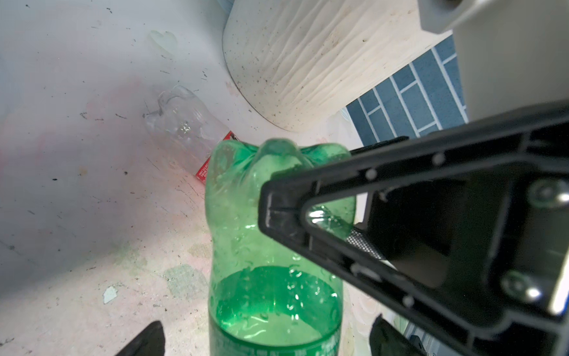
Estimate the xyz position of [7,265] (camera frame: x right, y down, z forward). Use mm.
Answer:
(-205, 59, 138)

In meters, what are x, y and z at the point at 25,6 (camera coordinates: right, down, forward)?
(-0.250, -0.155, 0.209)

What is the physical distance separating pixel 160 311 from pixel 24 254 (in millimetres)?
112

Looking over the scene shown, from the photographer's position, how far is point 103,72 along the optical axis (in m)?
0.23

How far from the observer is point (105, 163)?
0.20 meters

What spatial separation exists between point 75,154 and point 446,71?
0.62m

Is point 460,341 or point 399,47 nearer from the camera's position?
point 460,341

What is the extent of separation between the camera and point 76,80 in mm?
212

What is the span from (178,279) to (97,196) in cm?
10.6

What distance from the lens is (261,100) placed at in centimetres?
34.3

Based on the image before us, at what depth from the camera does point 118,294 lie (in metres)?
0.17

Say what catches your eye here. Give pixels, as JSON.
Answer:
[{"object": "green bottle", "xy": [249, 246]}]

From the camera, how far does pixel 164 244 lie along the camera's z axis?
208 mm

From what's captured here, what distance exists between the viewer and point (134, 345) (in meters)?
0.07

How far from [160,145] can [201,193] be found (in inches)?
2.63

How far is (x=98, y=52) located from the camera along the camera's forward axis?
236 millimetres

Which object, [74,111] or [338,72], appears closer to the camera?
[74,111]

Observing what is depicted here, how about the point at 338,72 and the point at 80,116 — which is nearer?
the point at 80,116
